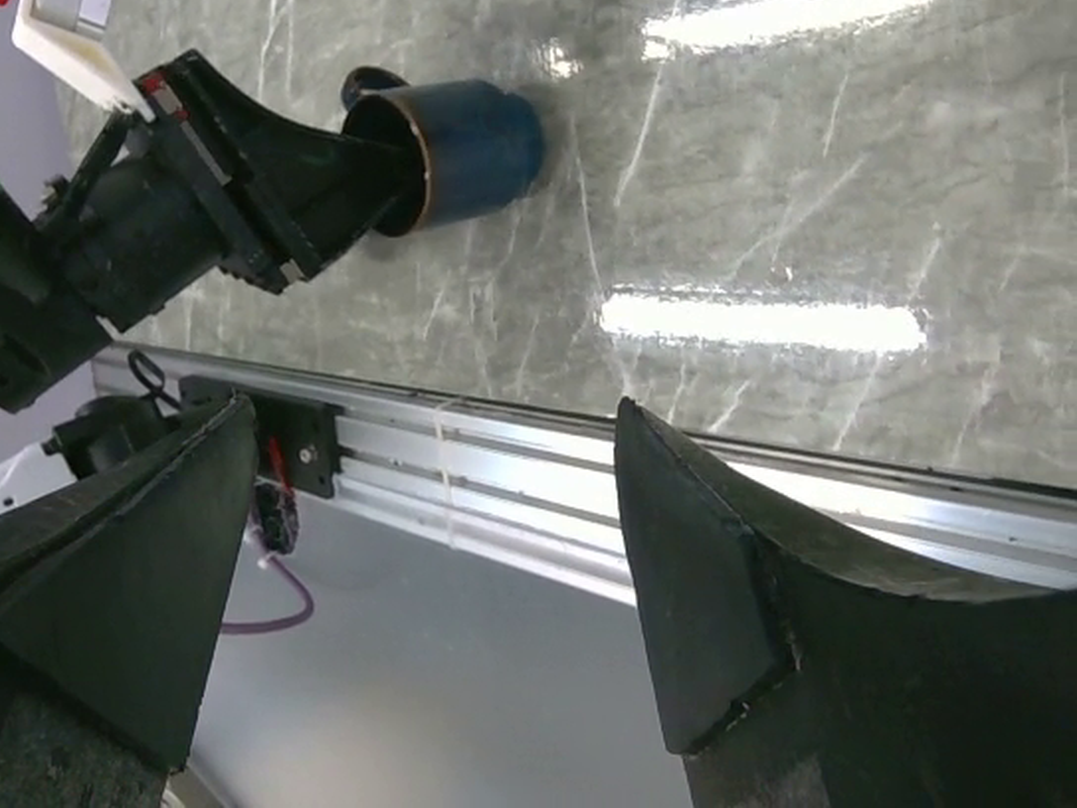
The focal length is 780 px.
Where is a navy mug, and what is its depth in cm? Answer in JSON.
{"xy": [476, 135], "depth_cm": 34.8}
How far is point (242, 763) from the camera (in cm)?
75.9
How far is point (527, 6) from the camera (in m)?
0.371
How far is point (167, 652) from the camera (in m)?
0.107
